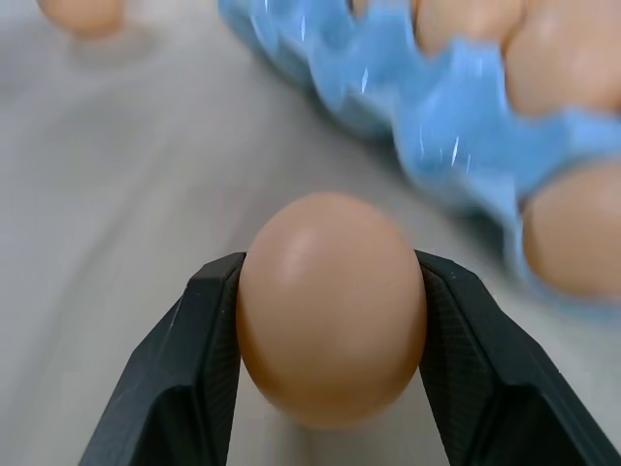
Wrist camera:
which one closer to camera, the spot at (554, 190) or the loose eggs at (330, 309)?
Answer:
The loose eggs at (330, 309).
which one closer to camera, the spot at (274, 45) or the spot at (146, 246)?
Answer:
The spot at (146, 246).
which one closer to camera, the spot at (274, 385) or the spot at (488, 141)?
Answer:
The spot at (274, 385).
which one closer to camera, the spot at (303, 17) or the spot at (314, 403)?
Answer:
The spot at (314, 403).
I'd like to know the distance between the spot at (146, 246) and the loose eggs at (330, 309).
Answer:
3.5 inches.
